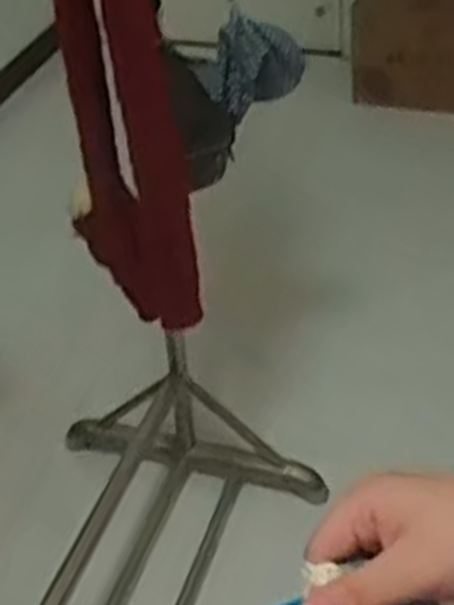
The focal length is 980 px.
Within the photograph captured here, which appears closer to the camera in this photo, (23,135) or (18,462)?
(18,462)

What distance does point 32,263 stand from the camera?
212.5cm

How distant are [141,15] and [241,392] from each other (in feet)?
3.560

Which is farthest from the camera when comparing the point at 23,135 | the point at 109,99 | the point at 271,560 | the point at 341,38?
the point at 341,38

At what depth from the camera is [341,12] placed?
7.590 ft

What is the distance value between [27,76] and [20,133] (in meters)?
0.132

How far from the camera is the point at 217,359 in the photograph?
1.962 m

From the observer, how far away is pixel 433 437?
2.078 m

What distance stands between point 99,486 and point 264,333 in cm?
45.3

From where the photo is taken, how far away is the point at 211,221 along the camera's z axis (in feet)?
6.349

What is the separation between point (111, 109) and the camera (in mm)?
1087

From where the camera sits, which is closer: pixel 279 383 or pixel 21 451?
pixel 21 451

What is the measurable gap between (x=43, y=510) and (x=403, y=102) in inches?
46.21

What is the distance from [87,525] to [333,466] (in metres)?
0.578

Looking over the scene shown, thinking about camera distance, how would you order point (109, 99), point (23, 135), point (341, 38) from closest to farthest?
point (109, 99)
point (23, 135)
point (341, 38)

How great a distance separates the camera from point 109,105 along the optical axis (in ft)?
3.550

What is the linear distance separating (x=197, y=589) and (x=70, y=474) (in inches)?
11.33

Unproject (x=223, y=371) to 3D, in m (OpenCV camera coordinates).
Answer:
(-0.006, 0.133, 1.972)

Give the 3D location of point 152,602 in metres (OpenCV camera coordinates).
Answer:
(-0.121, 0.489, 1.692)

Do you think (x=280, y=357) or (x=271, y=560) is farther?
(x=280, y=357)

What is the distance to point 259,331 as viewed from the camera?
1968mm

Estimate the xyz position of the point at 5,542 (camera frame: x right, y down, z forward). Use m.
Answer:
(-0.381, 0.408, 1.776)

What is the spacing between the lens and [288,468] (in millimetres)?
1587
